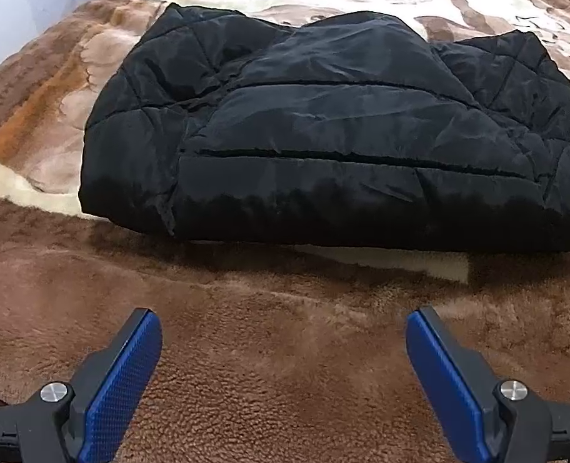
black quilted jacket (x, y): column 341, row 140
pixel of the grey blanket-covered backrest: grey blanket-covered backrest not found
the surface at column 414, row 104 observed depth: 287 mm
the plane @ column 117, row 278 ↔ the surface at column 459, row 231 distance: not found
